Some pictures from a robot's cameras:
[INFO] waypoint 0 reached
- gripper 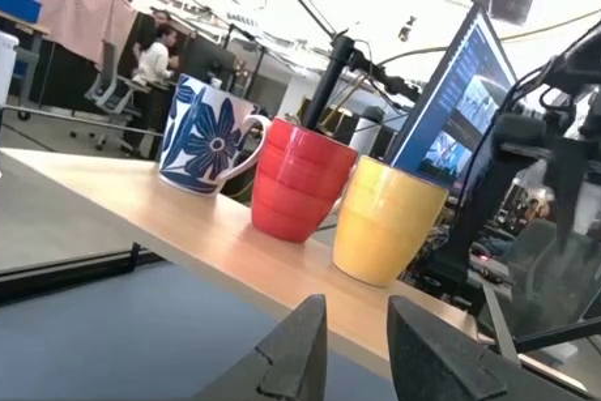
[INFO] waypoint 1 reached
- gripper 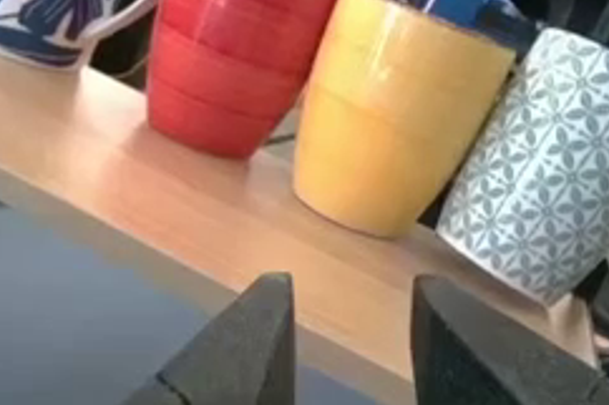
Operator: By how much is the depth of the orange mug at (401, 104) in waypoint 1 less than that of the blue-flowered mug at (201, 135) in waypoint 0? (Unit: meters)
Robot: 0.068
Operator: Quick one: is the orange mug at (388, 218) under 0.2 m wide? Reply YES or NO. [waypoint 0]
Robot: YES
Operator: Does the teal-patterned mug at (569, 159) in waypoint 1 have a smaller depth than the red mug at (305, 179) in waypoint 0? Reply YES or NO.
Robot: YES
